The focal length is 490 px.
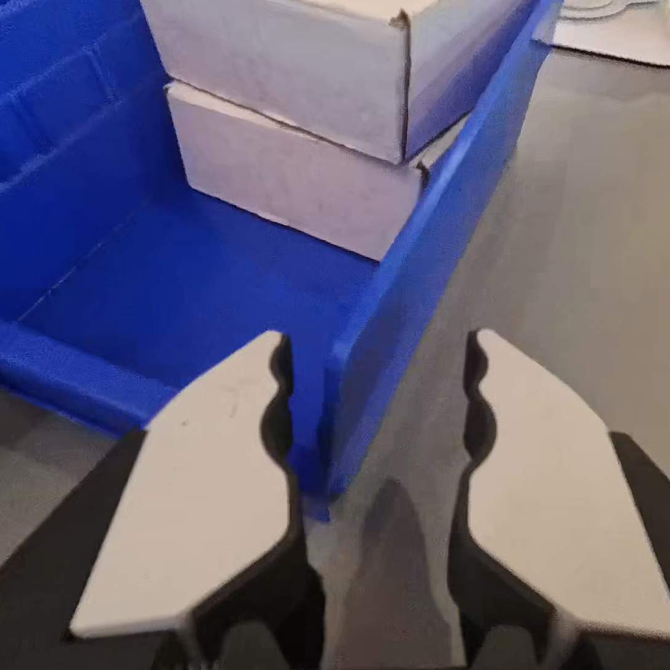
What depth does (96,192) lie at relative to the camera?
0.282 m

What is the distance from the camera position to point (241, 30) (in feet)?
0.735

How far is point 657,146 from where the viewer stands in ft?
0.994

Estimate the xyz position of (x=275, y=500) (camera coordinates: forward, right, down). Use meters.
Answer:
(0.077, -0.009, 0.026)

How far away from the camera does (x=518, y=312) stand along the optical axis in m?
0.232

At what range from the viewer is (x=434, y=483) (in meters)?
0.183

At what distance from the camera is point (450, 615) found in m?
0.154

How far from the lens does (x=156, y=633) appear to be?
0.060 metres

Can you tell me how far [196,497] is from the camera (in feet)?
0.257

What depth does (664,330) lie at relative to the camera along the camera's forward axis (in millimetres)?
215
